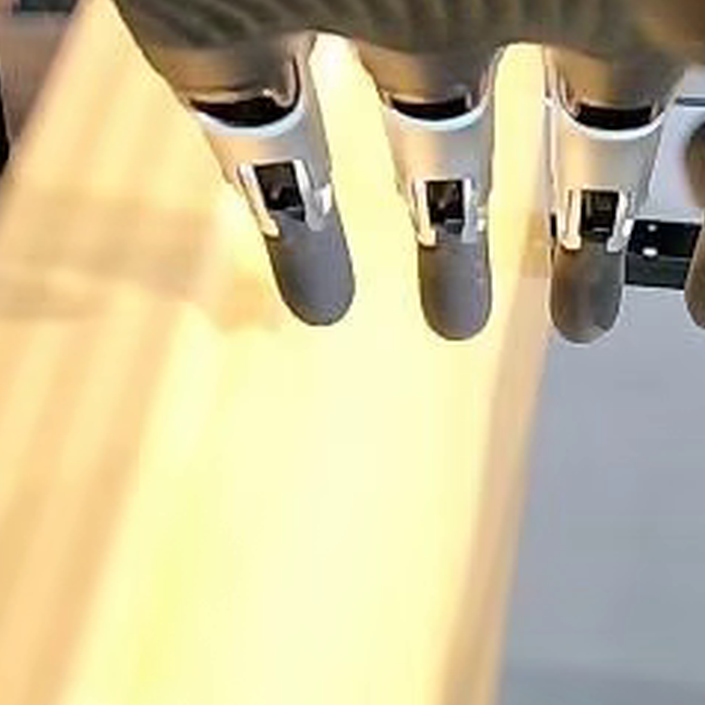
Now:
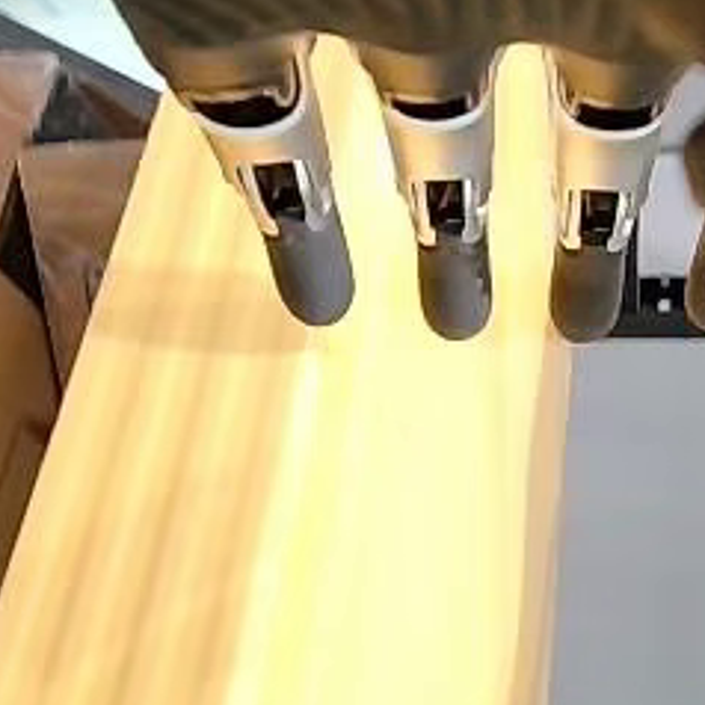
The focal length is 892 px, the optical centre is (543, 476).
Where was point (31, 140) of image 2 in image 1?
[8, 10]
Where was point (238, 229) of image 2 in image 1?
hidden
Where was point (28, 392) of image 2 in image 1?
out of view
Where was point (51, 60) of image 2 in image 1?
out of view
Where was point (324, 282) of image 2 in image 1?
on the gripper
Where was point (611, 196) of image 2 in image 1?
on the gripper
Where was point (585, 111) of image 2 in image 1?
on the gripper
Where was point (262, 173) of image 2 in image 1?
on the gripper
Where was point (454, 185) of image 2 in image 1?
on the gripper
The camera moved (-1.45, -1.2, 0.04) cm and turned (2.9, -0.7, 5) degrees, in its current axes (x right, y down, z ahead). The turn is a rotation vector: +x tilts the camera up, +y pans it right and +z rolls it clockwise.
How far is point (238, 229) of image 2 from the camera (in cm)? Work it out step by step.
In image 1: hidden, so can't triangulate
Estimated depth ≈ 17.2 cm
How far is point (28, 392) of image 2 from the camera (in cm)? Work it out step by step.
In image 1: out of view, so can't triangulate
Estimated depth ≈ 42.9 cm
